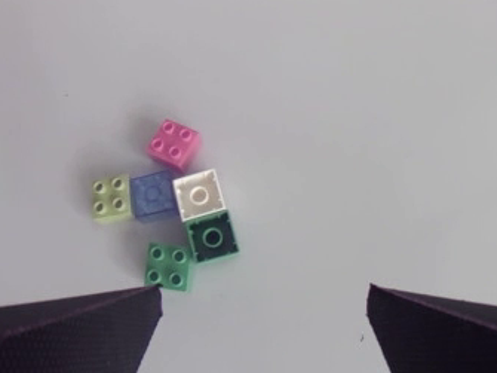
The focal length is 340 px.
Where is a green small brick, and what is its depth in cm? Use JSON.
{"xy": [168, 259], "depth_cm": 22.3}
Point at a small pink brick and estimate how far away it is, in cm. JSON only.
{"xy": [174, 143], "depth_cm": 24.5}
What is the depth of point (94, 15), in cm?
30.6
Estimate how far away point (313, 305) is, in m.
0.238
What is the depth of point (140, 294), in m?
0.095
